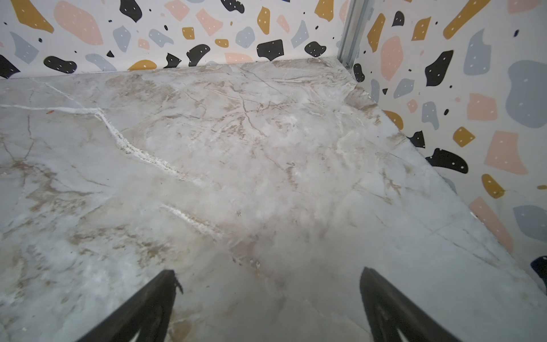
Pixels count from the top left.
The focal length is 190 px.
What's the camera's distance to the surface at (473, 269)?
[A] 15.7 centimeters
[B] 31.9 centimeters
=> [A] 15.7 centimeters
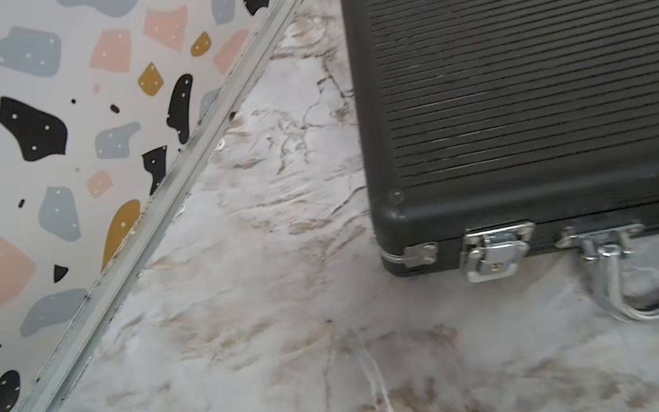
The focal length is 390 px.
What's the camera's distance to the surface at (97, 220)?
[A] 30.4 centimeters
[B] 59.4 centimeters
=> [A] 30.4 centimeters
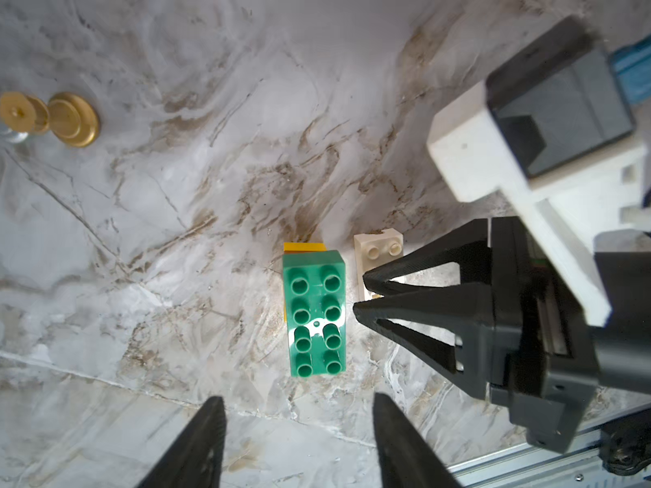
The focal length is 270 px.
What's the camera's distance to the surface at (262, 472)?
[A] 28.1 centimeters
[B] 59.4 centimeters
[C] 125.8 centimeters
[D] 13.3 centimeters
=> [A] 28.1 centimeters
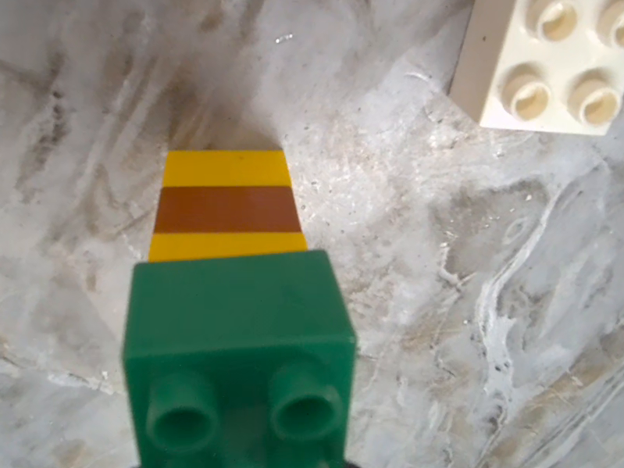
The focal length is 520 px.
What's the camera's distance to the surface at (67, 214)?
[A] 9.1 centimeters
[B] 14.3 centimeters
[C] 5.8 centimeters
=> [B] 14.3 centimeters
